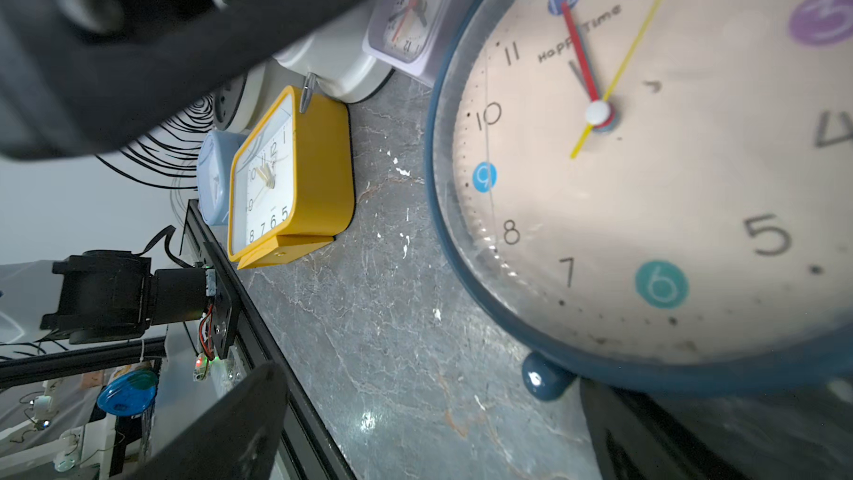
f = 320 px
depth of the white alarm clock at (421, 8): 6in
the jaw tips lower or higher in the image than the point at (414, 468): Higher
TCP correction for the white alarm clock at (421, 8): Left by 0in, then up by 4in
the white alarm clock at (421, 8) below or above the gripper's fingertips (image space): Above
